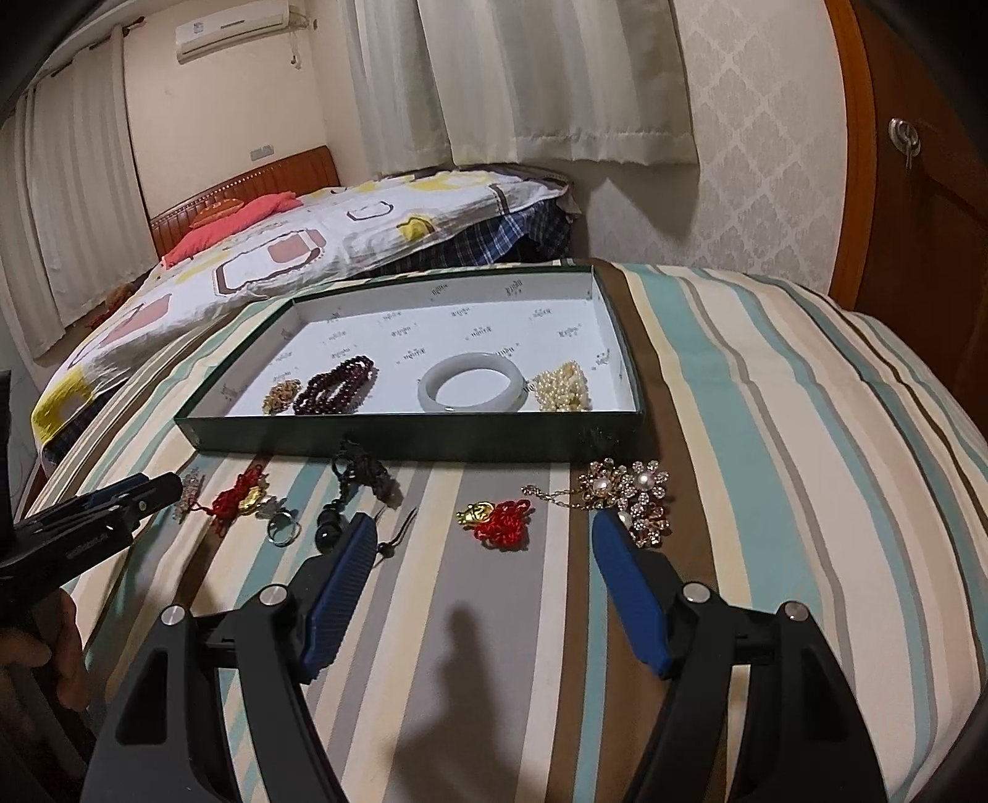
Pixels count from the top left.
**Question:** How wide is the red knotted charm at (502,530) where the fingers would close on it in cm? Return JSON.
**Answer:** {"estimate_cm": 2.2}

